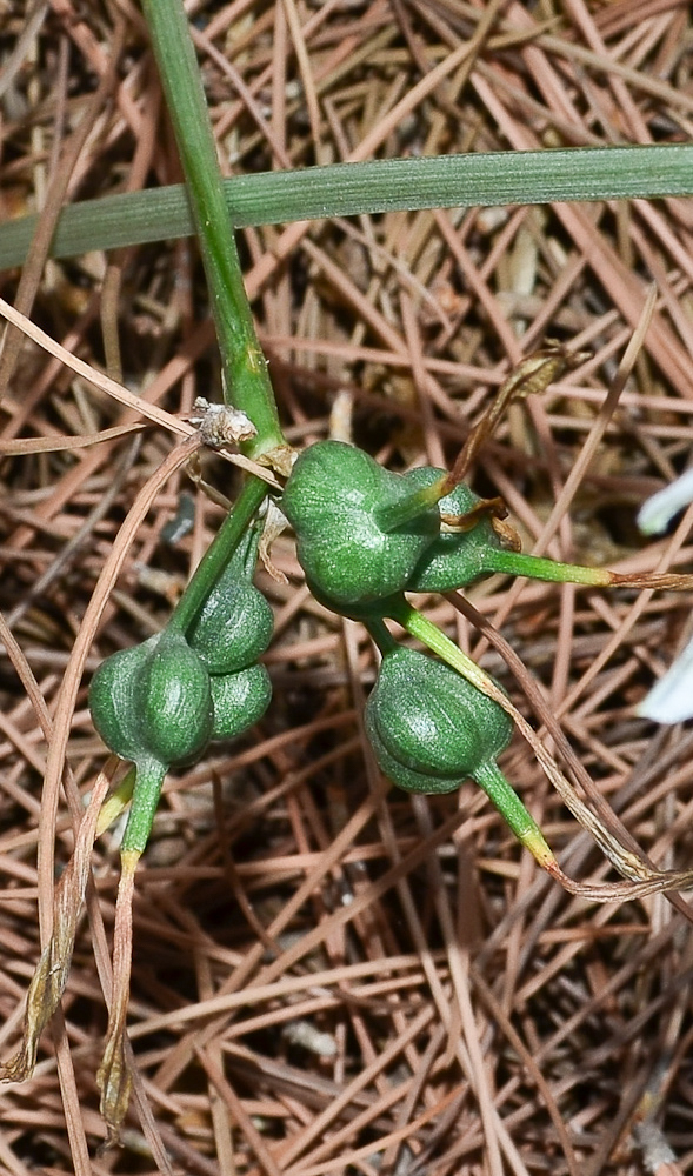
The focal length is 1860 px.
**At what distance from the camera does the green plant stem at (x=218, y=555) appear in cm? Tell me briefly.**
The camera is 15 cm from the green plant stem at (x=218, y=555).

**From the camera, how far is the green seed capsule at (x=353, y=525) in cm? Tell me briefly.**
Looks like 14 cm.

